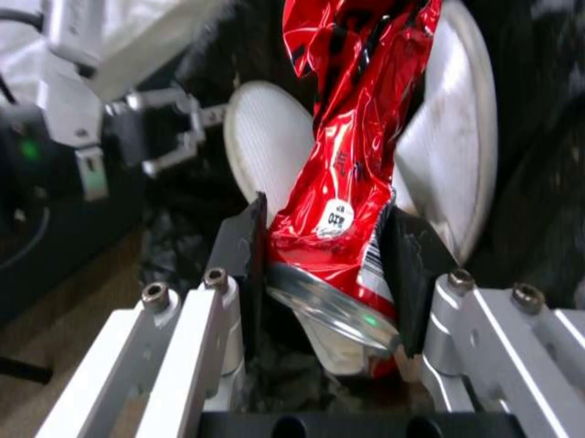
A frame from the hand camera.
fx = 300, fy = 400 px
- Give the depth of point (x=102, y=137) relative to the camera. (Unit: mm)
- 203 mm
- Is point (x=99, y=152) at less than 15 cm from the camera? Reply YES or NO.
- NO
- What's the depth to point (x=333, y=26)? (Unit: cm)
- 11.6 cm
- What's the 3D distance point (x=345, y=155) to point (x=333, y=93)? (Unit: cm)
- 2.1 cm
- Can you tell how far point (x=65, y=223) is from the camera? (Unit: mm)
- 459 mm
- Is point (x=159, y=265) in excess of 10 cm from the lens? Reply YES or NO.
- YES
